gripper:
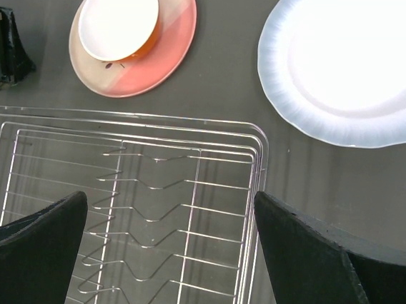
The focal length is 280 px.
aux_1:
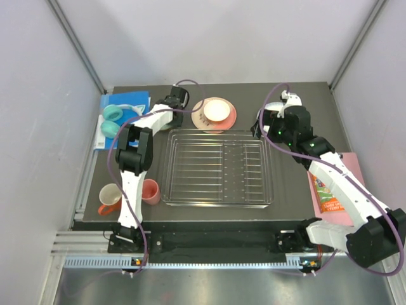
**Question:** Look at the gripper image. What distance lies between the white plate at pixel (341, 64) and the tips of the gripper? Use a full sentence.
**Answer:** The distance from the fingertips to the white plate at pixel (341, 64) is 27.3 centimetres.

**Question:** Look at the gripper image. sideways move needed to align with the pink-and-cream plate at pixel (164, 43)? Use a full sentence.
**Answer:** Laterally, the pink-and-cream plate at pixel (164, 43) lies away from the gripper tips by 1.4 centimetres to the left.

